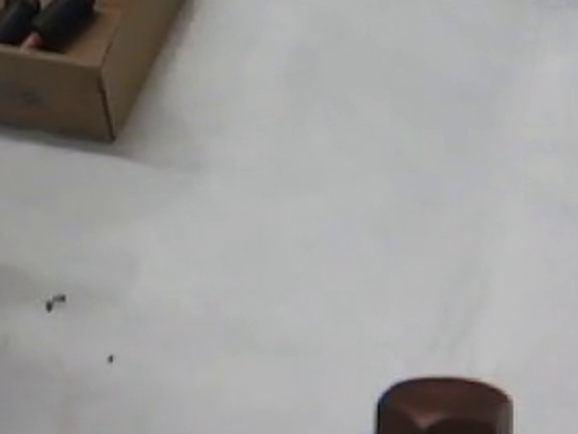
How far off is point (541, 205) from whoever took this picture? Tell me briefly.
=> Point (541, 205) sits about 52 cm away.
How far off is point (67, 280) from whoever took this picture? Tell me briefly.
=> Point (67, 280) sits about 50 cm away.
How far off is point (572, 21) from whoever took this picture? Tell me briefly.
=> Point (572, 21) sits about 62 cm away.
How far off is point (3, 13) from whoever took this picture? Tell me briefly.
=> Point (3, 13) sits about 59 cm away.
How far off is point (318, 257) from whoever took this picture? Tell me briefly.
=> Point (318, 257) sits about 50 cm away.
How far off is point (526, 378) from whoever took this picture? Tell me briefly.
=> Point (526, 378) sits about 46 cm away.
